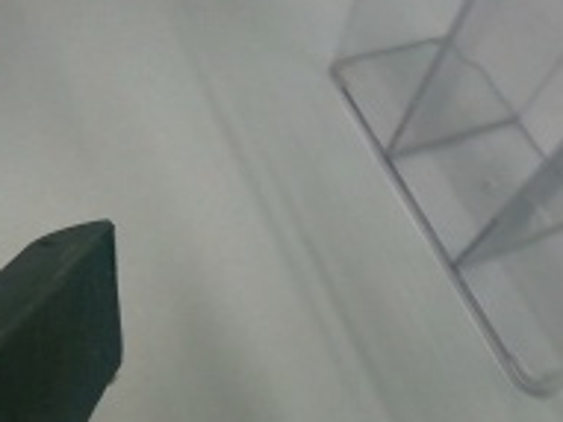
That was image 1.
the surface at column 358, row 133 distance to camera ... 20.8cm.
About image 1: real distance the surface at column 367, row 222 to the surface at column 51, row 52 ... 11.2cm.
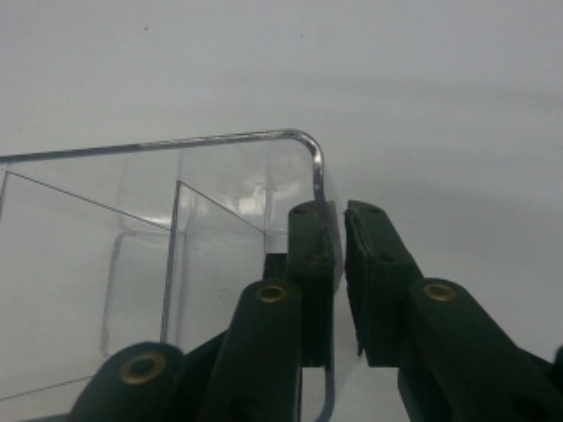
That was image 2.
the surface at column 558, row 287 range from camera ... 14.7cm.
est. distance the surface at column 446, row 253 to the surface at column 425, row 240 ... 1.1cm.
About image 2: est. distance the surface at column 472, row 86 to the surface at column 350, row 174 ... 7.1cm.
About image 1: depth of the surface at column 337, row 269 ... 18.1cm.
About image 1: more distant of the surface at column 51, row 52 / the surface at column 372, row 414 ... The surface at column 51, row 52.
